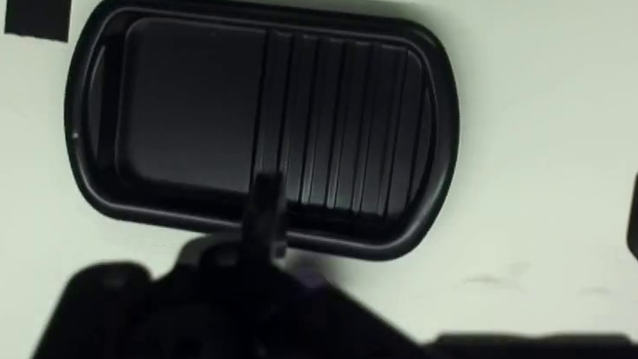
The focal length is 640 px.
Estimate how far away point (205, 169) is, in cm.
44.1
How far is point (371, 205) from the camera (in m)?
0.423
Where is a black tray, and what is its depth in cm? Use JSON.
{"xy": [224, 89], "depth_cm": 43.5}
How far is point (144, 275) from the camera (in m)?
0.110
